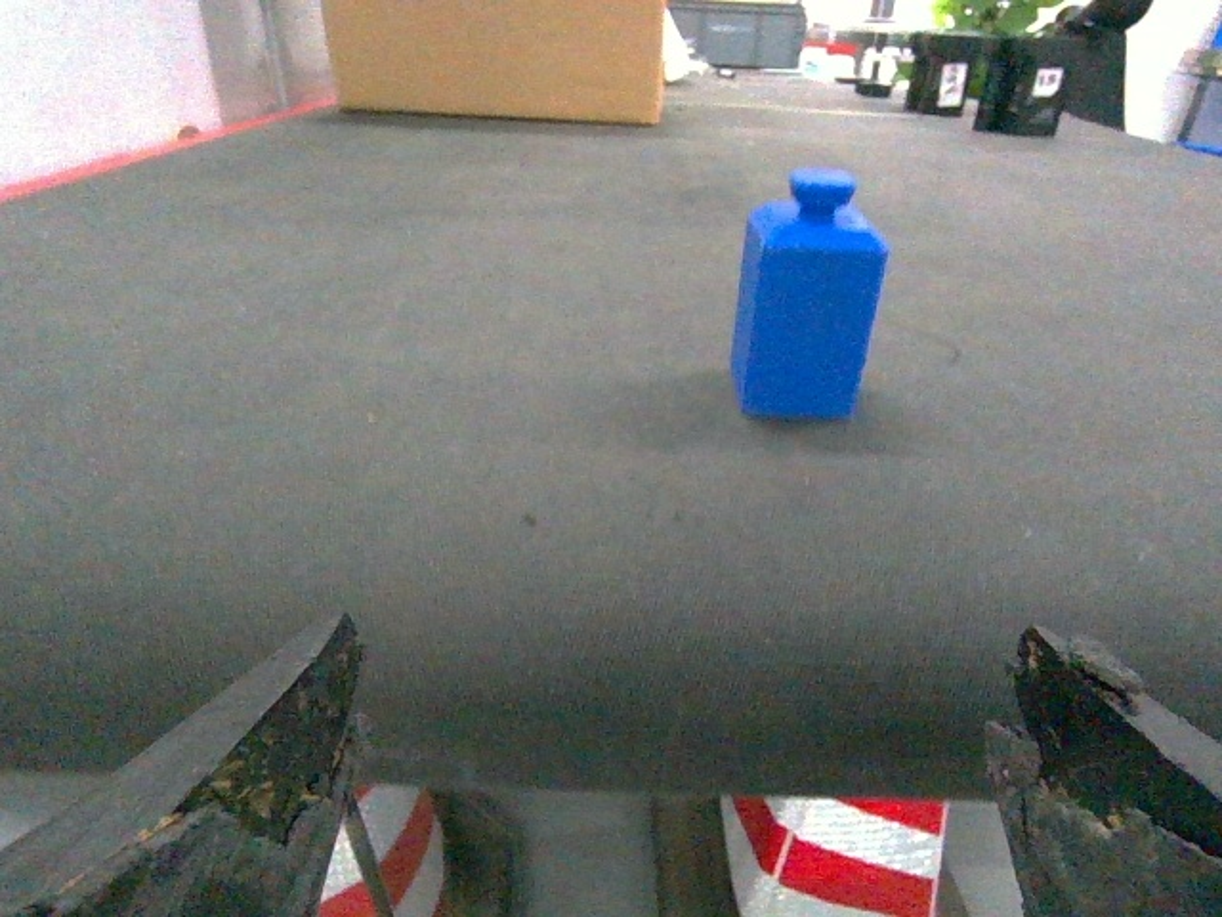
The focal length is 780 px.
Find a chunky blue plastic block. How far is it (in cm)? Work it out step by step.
Pixel: (812, 253)
Endpoints: (796, 418), (824, 171)
Size in the image = √((824 - 796)² + (418 - 171)²) = 249 px
Real size ≈ 9.2 cm
Distance = focal length · real size / size in the image = 780 · 9.2 / 249 = 28.8 cm
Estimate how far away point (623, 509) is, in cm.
25.4
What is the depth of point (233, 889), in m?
0.070
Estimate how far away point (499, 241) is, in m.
0.527
